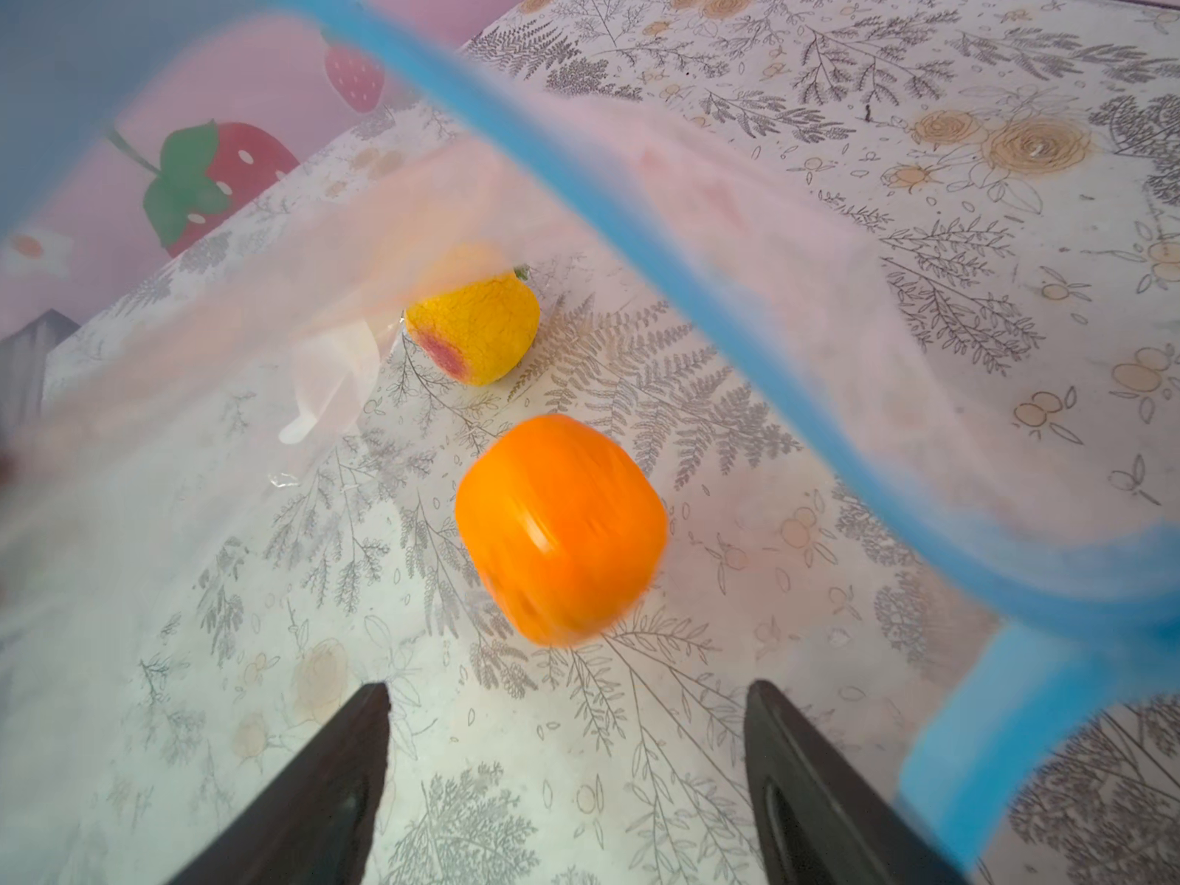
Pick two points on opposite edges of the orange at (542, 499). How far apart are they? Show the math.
Real size ≈ 5.6 cm
Opposite edges: (499, 438), (623, 614)
Size in pixels = √((623 − 499)² + (614 − 438)²) = 215 px
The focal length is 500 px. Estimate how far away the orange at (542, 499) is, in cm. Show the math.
Distance = focal length × real size ÷ size in pixels = 500 × 5.6 ÷ 215 = 13.0 cm
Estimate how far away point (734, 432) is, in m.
0.221
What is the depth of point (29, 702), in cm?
27.3
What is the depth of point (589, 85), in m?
0.402
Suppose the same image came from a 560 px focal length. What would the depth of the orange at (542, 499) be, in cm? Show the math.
Distance = focal length × real size ÷ size in pixels = 560 × 5.6 ÷ 215 = 14.6 cm
